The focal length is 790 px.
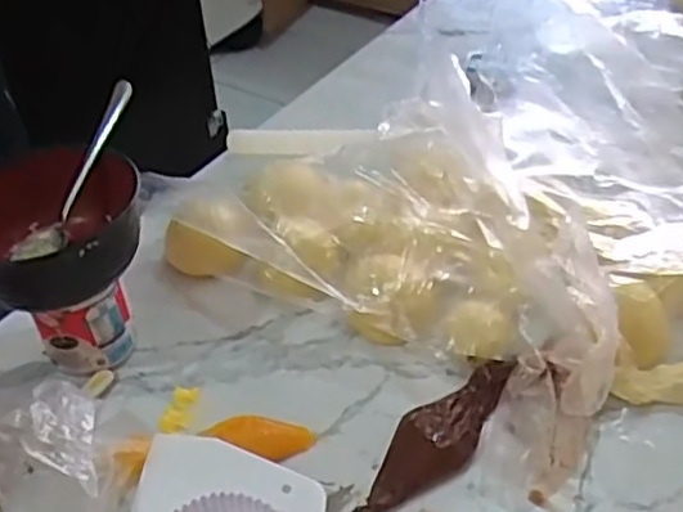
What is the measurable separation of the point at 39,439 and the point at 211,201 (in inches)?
9.94

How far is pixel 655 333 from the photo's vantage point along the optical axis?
618mm

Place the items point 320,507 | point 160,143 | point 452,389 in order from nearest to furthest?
point 320,507, point 452,389, point 160,143

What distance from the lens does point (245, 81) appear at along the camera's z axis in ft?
8.465

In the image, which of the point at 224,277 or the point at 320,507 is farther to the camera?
the point at 224,277

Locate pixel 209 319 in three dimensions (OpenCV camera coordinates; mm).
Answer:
(-111, 54, 666)

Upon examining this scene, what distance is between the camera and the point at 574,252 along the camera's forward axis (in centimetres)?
55.2

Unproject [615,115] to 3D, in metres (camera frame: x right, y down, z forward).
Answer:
(0.270, -0.139, 0.787)

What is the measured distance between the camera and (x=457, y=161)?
60.0 cm

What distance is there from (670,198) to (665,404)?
0.216 metres

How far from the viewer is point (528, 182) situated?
70.7cm

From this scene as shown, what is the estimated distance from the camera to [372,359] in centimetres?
63.2

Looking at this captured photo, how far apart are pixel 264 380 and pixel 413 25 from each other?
599 mm

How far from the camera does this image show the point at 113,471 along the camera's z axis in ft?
1.747

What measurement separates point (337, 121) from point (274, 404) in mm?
431

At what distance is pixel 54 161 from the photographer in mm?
1468

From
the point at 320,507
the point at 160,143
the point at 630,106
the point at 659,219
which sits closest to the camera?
the point at 320,507

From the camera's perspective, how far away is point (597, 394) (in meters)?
0.540

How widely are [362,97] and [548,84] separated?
21.5 centimetres

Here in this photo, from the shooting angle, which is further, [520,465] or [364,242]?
[364,242]

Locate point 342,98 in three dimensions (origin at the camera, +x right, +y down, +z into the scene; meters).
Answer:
(0.001, -0.183, 0.924)

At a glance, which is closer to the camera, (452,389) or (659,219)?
(452,389)

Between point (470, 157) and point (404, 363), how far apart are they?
0.553 ft
